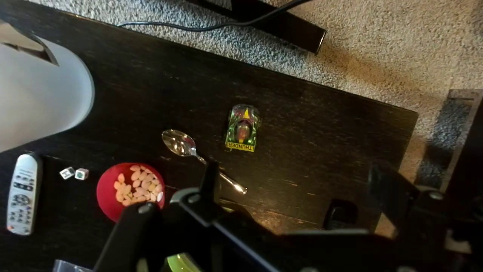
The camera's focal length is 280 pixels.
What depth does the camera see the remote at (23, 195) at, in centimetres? 52.0
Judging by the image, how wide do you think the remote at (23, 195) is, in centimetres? 5.2
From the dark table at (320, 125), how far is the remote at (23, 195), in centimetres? 57.6
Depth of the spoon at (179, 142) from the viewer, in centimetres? 51.2
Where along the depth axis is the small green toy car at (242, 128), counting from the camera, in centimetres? 48.1
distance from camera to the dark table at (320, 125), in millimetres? 526
